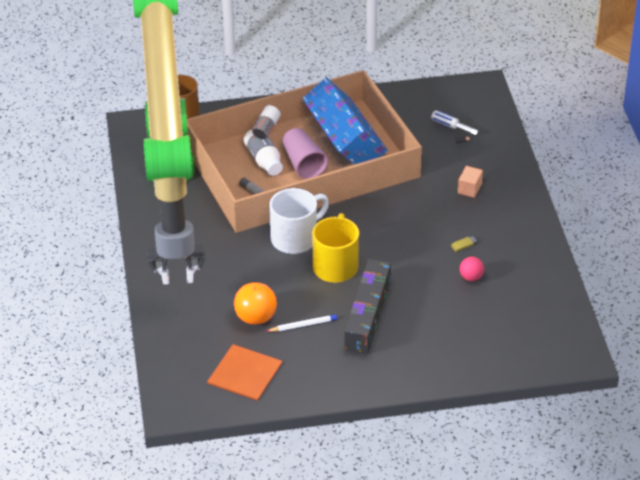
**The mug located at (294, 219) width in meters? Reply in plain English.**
From the image, the width of the mug located at (294, 219) is estimated at 0.08 meters.

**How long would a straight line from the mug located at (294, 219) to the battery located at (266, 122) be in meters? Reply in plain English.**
The straight-line distance between the mug located at (294, 219) and the battery located at (266, 122) is 0.28 meters.

